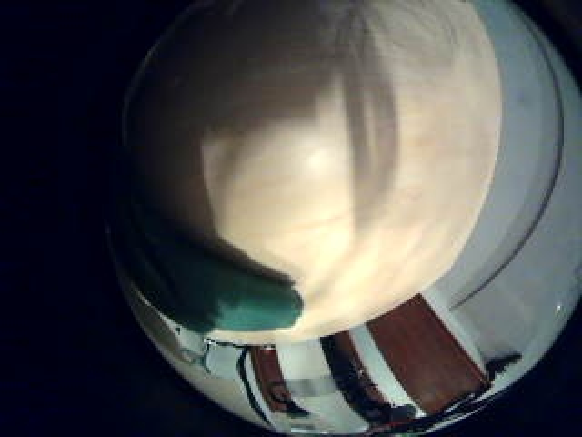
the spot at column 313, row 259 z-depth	66 mm.
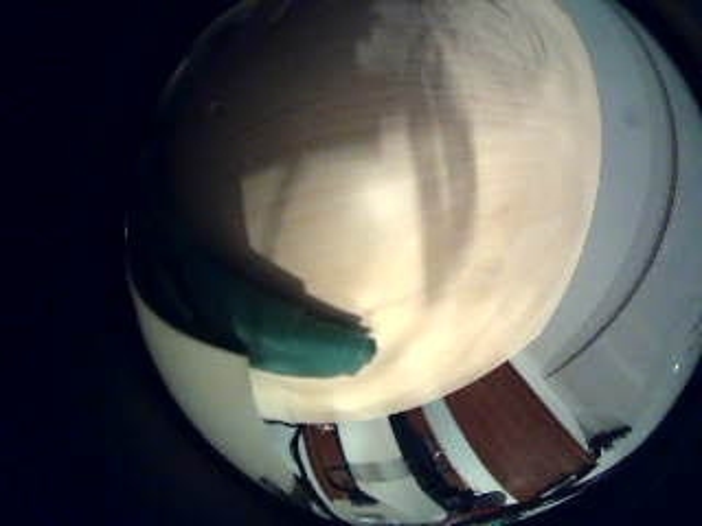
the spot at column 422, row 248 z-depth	62 mm.
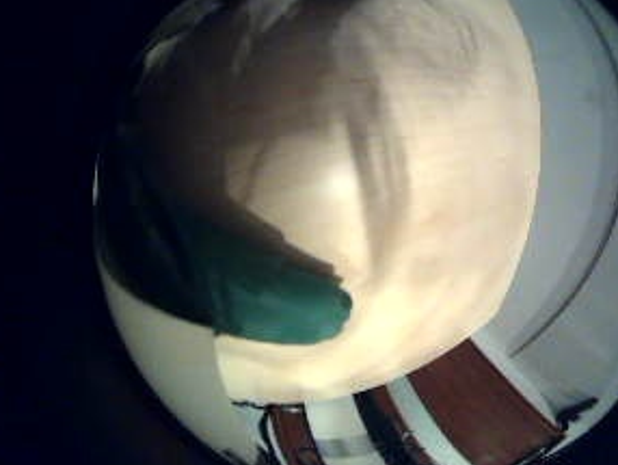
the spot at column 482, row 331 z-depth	520 mm.
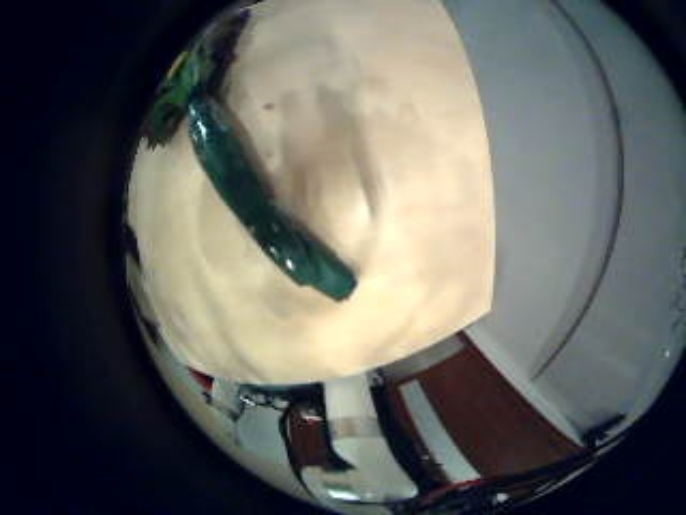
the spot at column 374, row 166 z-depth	161 mm.
